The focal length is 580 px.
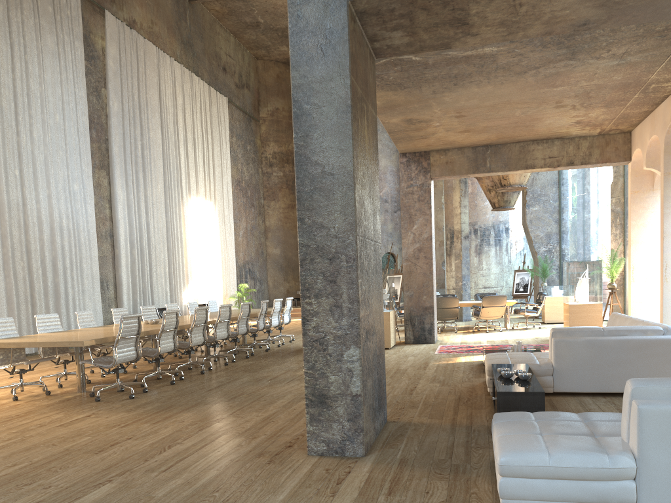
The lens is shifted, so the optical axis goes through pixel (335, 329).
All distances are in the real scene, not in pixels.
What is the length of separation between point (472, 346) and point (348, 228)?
7.32 meters

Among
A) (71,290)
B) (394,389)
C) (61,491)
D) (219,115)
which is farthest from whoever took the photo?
(219,115)

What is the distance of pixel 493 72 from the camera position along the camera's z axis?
7205 mm

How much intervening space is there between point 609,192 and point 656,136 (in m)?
29.6

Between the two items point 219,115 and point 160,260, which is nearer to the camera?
point 160,260

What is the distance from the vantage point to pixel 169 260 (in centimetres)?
1796

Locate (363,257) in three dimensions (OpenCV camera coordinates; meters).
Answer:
(0.21, -0.54, 4.37)

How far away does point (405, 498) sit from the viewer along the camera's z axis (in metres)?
3.43

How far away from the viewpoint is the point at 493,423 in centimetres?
380

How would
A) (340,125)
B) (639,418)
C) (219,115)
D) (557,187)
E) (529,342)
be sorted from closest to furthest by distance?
(639,418)
(340,125)
(529,342)
(557,187)
(219,115)

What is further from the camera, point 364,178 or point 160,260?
point 160,260

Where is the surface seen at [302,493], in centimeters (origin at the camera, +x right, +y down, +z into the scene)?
(-21, 102, 358)

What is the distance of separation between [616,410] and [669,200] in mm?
5047

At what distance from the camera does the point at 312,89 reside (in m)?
4.13

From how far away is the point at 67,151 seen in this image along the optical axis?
44.3 ft

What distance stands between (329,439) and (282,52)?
2484 cm

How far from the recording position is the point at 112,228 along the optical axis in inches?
607

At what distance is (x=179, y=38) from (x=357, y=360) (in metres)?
18.7

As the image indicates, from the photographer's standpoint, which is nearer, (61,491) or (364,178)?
(61,491)

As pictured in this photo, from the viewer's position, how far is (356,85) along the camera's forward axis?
4235 mm

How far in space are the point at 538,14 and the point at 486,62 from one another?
2656mm

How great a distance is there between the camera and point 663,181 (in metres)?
8.82

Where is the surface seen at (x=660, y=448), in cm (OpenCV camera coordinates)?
(164, 60, 291)
